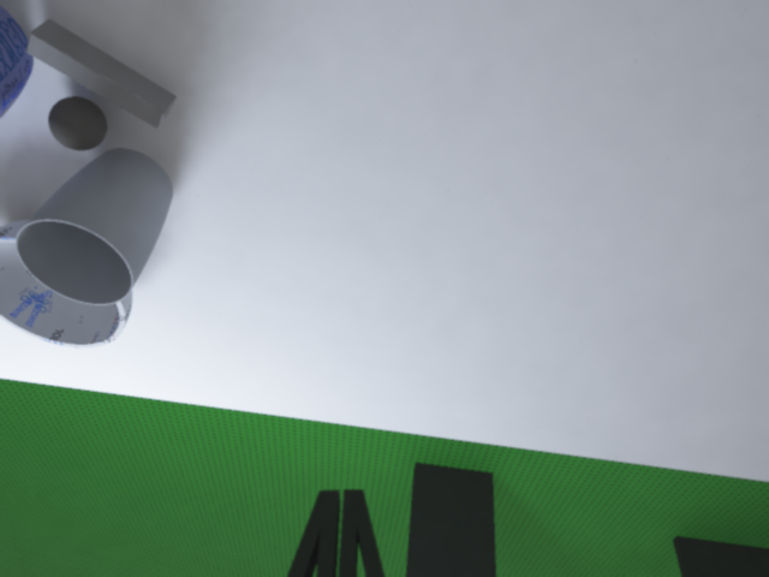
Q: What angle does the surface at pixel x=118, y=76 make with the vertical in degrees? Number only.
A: 1
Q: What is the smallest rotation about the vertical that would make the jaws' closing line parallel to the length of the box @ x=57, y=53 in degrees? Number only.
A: 36
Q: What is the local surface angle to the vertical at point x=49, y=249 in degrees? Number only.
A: 2
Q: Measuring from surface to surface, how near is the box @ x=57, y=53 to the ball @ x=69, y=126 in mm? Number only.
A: 19
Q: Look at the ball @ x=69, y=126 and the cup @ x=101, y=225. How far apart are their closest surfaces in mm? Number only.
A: 10
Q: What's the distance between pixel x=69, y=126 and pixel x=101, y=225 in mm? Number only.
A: 82
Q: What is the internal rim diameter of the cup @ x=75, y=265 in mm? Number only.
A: 81
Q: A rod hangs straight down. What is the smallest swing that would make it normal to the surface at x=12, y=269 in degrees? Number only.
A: 56
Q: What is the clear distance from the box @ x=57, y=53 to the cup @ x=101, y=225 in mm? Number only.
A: 46
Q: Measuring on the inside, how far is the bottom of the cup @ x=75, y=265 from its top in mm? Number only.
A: 101
